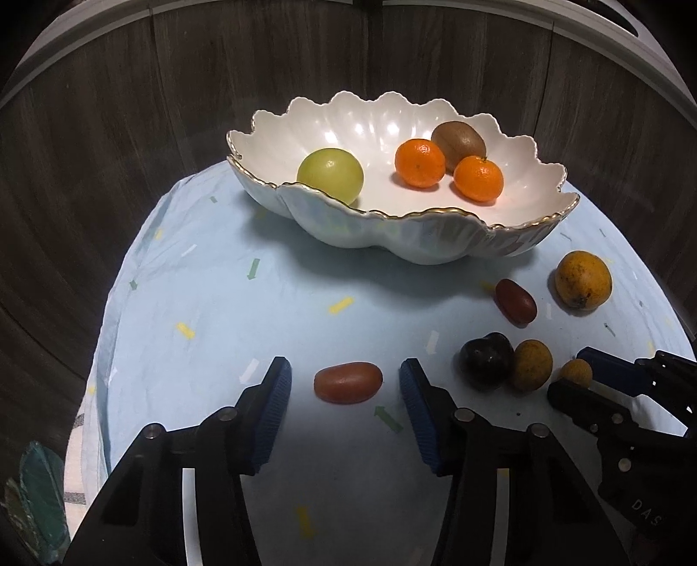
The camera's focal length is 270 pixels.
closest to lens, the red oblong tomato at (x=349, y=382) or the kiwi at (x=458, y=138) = the red oblong tomato
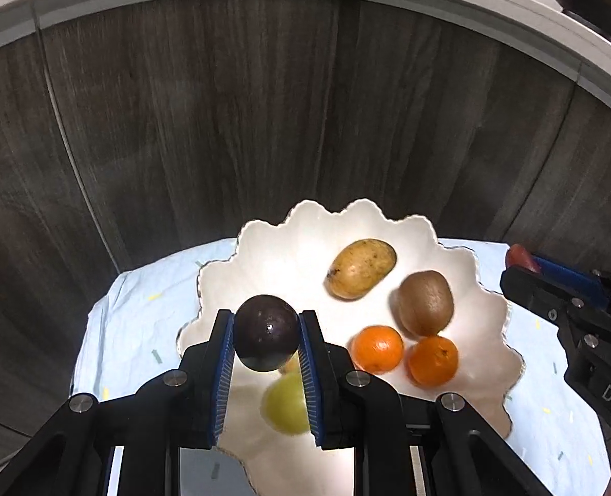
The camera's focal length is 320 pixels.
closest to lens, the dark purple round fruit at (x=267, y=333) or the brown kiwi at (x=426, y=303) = the dark purple round fruit
